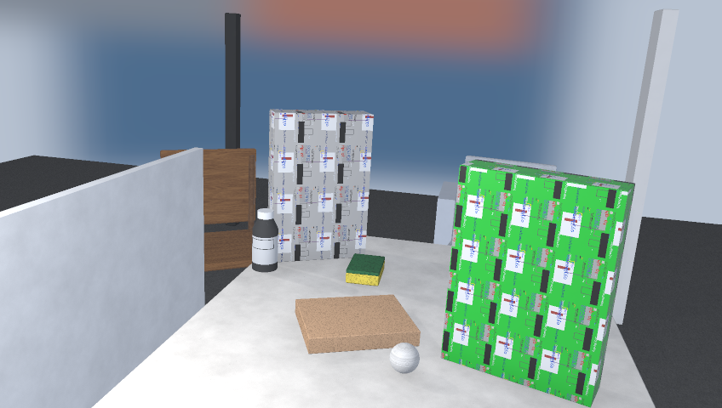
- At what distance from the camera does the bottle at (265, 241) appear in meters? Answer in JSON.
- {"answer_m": 1.106}
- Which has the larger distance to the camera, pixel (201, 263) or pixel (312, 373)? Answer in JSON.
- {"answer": "pixel (201, 263)"}
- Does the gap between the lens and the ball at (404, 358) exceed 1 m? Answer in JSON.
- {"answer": false}
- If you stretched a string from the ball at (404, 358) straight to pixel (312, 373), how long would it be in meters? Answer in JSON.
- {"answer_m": 0.122}
